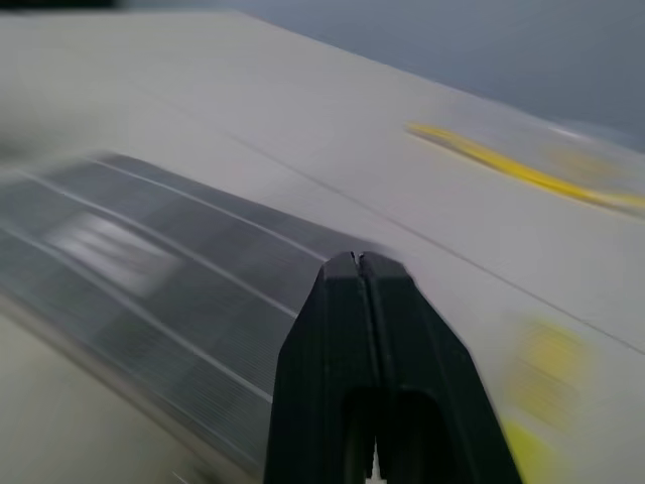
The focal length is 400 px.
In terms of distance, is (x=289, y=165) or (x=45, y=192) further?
(x=289, y=165)

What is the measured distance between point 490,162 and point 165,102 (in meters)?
0.359

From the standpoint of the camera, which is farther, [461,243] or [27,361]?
[461,243]

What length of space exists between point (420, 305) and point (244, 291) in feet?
0.441

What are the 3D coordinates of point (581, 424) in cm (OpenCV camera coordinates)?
(12.5, 8.6, 18.6)

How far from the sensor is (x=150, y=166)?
0.299 metres

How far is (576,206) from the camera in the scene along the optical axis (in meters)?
0.381

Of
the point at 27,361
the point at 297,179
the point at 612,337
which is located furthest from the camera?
the point at 297,179

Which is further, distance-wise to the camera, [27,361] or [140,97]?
[140,97]

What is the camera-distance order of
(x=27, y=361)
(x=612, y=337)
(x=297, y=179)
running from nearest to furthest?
(x=27, y=361) → (x=612, y=337) → (x=297, y=179)

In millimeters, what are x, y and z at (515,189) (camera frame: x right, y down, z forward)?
(196, -52, 392)

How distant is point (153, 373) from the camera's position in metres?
0.163

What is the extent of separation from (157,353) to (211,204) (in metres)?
0.119

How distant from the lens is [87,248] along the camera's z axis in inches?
8.17

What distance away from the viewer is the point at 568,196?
0.395 m

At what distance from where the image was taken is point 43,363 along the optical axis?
0.167 m

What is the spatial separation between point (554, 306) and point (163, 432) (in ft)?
0.796

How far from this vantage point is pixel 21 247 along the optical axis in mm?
203

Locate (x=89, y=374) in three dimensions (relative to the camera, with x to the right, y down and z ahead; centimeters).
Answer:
(-9.5, 5.5, 16.4)

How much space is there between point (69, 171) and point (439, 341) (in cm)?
28.7

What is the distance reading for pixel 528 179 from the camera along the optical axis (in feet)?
1.353

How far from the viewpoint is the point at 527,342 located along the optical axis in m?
0.228

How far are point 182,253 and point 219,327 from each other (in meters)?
0.054
